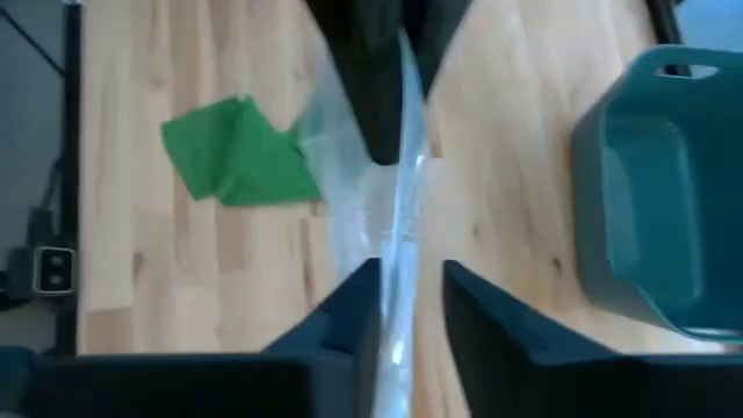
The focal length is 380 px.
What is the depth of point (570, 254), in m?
0.432
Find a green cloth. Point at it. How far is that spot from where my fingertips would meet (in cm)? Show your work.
Where the fingertips would meet: pixel (414, 274), depth ≈ 10.9 cm
Green cloth: pixel (238, 160), depth ≈ 40.1 cm
Ahead = object depth - fingertip depth = 40.1 - 10.9 = 29.2 cm
Right of the fingertips ≈ -16.0 cm
Down from the fingertips ≈ -7.1 cm
Straight-line distance = sqrt(ahead^2 + right^2 + down^2) = sqrt(29.2^2 + (-16.0)^2 + (-7.1)^2) = 34.0 cm
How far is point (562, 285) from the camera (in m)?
0.425
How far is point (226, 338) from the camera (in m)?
0.384
